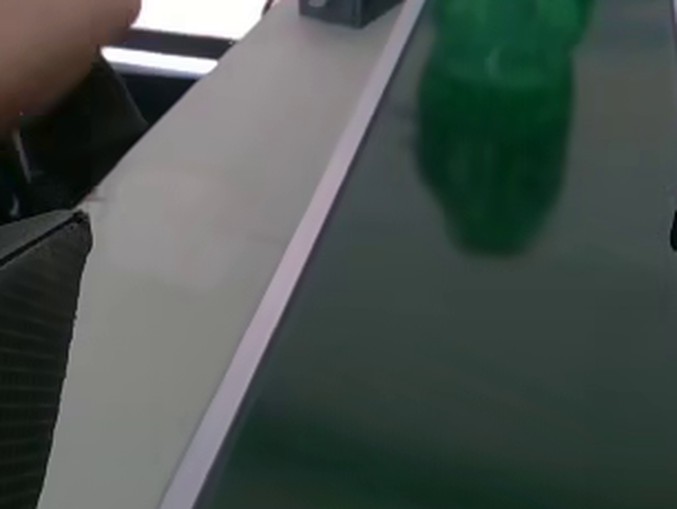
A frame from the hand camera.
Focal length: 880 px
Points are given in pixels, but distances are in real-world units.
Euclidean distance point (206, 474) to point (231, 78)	0.296 meters.
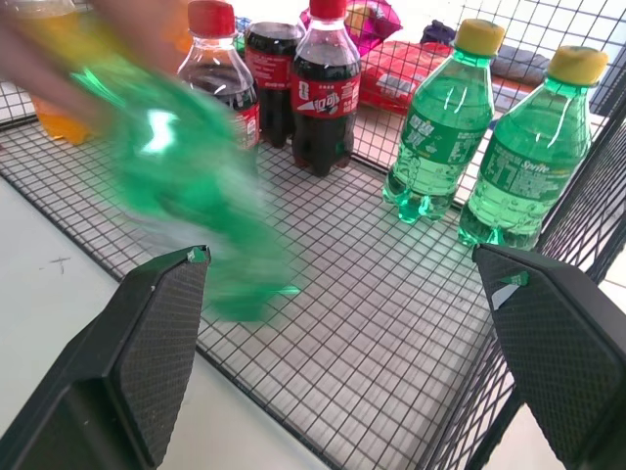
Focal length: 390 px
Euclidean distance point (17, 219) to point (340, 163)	0.288 meters.
